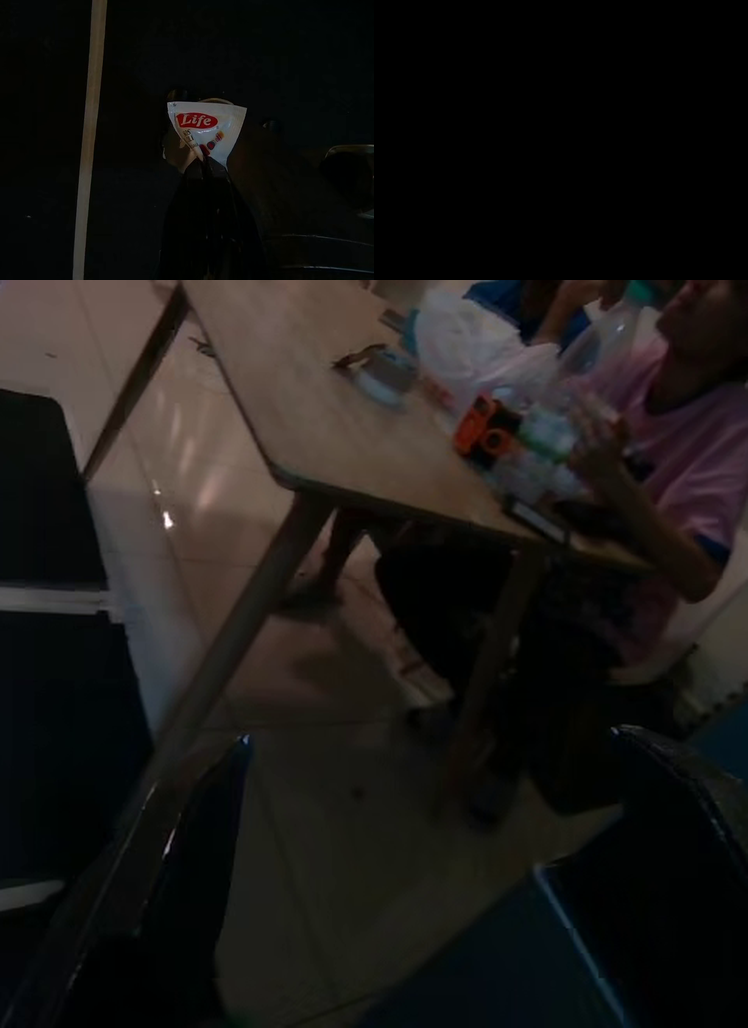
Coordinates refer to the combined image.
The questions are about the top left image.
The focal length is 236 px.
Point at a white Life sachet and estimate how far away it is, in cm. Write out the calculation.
Location: (205, 132)
Edges: (168, 111), (237, 138)
Size in the image = sqrt((237 - 168)^2 + (138 - 111)^2) = 74 px
Actual size ≈ 3.9 cm
Depth = focal length * actual size / size in the image = 236 * 3.9 / 74 = 12.4 cm
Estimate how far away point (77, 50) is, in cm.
51.4
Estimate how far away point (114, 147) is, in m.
0.568
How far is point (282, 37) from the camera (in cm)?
58.0
